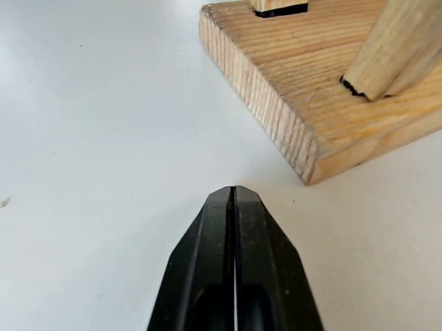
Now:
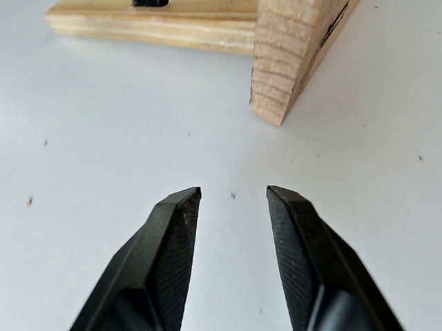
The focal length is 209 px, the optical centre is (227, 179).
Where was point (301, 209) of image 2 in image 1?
on the gripper
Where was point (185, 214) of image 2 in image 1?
on the gripper
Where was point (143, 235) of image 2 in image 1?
on the gripper
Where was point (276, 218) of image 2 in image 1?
on the gripper
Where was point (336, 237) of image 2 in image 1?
on the gripper
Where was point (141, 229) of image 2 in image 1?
on the gripper
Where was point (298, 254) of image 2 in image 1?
on the gripper
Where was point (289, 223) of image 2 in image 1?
on the gripper
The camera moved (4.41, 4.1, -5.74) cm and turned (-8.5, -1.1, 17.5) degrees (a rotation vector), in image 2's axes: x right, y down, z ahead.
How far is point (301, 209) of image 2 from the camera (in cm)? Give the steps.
Same point in image 1: it moves with the camera, so can't triangulate
Depth by eye ≈ 7.0 cm
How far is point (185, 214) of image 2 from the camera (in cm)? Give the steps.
Same point in image 1: it moves with the camera, so can't triangulate
Depth by eye ≈ 7.5 cm
